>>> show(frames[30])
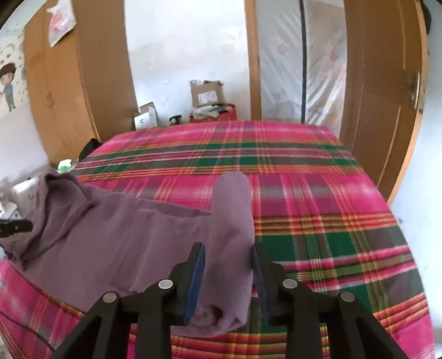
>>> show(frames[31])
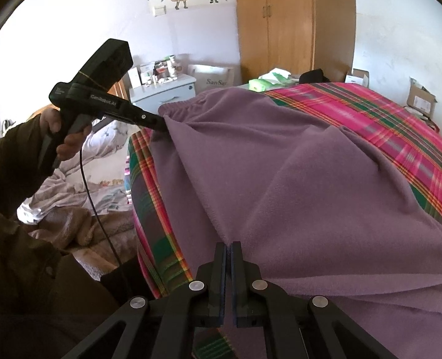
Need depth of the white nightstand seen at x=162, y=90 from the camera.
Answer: I'd say 98.6 cm.
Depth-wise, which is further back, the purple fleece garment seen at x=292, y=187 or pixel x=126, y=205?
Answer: That would be pixel x=126, y=205.
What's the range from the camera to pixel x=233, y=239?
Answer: I'd estimate 13.0 cm.
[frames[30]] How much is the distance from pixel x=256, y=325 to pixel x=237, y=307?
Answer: The distance is about 4.2 cm.
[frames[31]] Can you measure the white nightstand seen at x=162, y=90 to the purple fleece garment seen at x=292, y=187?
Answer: Looks like 106.2 cm.
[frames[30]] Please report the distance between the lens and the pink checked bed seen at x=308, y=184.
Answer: 28.0 cm or so.
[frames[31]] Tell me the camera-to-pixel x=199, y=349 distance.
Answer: That's 8.8 cm.
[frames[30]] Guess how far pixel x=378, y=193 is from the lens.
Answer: Roughly 24.2 cm from the viewpoint.
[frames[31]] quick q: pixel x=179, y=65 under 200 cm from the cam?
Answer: Yes.
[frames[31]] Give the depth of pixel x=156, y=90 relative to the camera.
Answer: I'd say 99.6 cm.
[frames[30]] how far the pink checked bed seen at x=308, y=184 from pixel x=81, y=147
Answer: My estimate is 141.4 cm.
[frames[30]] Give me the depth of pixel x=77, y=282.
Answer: 16.1 cm from the camera.
